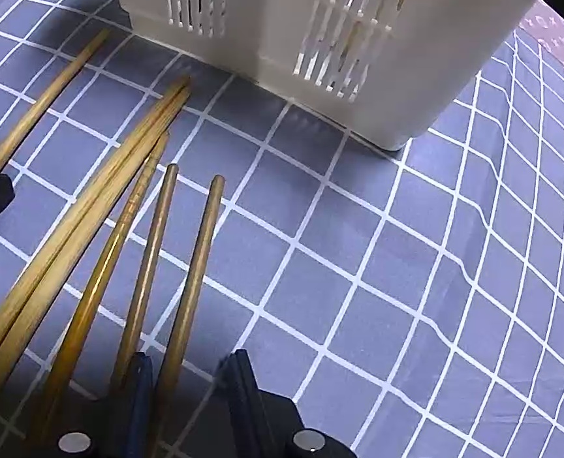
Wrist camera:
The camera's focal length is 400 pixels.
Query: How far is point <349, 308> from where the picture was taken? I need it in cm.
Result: 13.8
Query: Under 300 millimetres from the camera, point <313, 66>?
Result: yes
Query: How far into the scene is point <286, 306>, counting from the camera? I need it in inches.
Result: 5.3
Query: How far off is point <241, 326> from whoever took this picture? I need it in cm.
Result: 12.9
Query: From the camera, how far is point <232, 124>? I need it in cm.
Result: 15.3
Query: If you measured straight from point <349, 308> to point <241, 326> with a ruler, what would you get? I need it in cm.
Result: 3.9
